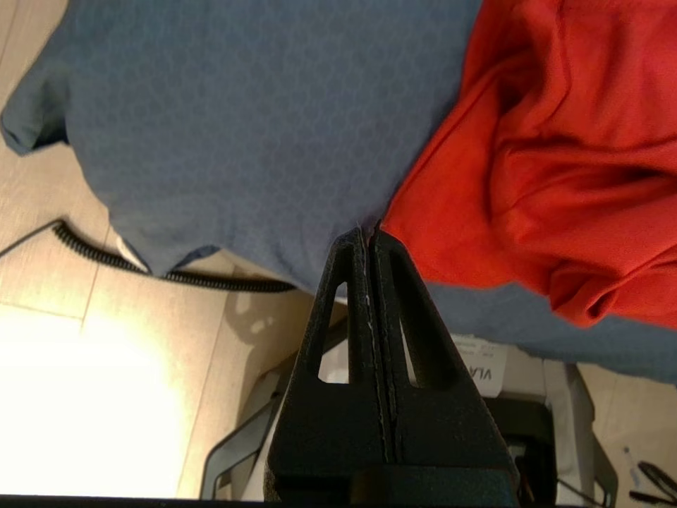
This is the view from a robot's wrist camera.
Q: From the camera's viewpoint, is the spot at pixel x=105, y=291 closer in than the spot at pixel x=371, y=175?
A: No
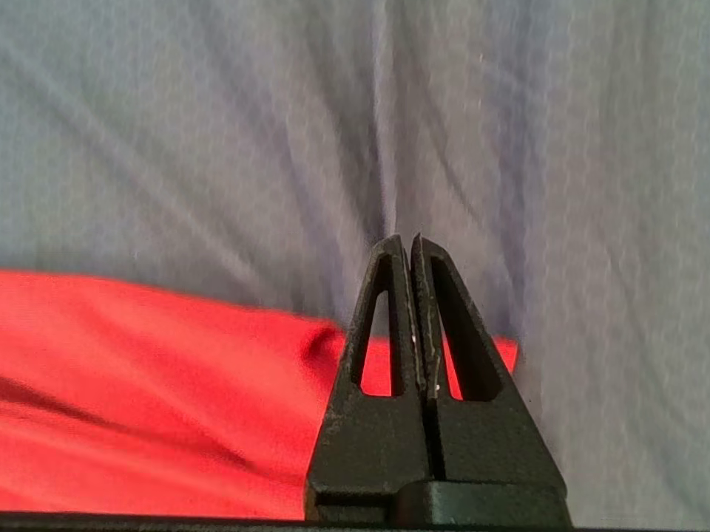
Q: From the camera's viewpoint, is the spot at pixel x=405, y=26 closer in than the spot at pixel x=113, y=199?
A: Yes
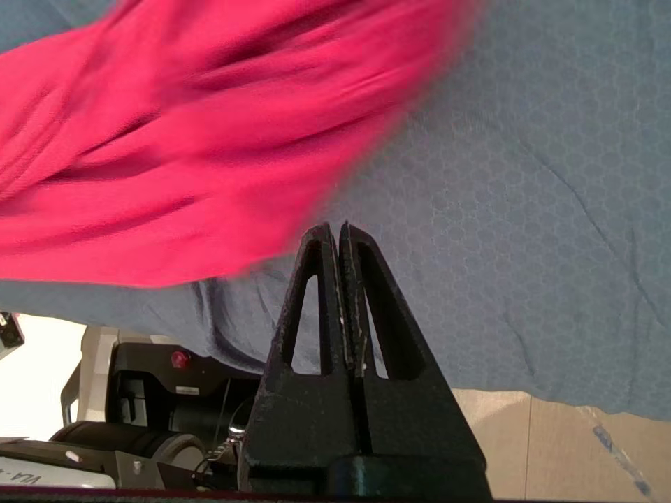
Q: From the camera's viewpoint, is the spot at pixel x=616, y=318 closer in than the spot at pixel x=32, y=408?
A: Yes
